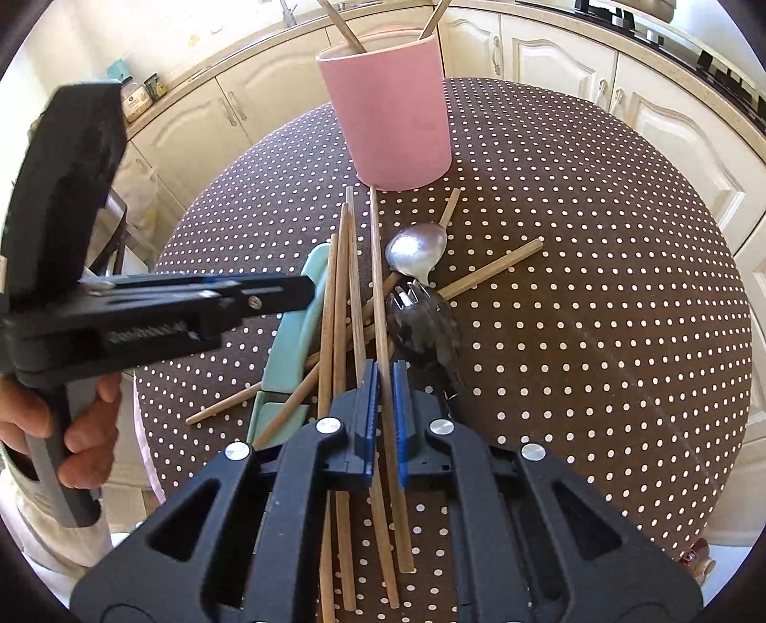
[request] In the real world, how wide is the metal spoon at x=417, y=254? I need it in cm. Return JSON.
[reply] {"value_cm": 2.9}
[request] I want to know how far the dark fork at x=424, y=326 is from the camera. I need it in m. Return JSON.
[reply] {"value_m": 0.133}
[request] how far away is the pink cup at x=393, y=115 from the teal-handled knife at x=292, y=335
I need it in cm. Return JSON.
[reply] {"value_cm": 14.0}
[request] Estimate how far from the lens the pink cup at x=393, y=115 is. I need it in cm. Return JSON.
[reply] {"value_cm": 15.3}
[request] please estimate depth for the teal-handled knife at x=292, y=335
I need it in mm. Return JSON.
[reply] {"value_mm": 151}
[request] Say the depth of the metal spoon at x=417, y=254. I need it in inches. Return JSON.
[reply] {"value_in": 6.1}
